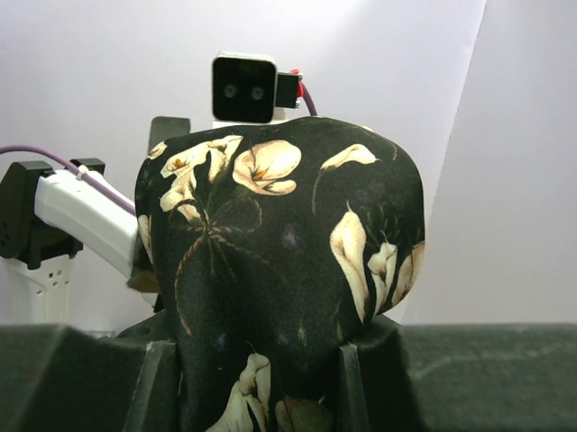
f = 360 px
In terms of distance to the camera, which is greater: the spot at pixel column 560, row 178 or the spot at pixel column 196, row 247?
spot at pixel column 560, row 178
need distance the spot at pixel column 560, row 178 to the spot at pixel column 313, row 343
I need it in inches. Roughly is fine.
28
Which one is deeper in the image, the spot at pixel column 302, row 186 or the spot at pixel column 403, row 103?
spot at pixel column 403, row 103
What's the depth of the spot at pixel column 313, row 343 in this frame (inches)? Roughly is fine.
2
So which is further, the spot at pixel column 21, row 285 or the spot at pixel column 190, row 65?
spot at pixel column 190, row 65
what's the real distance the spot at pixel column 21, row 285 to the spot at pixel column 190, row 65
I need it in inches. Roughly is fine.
18
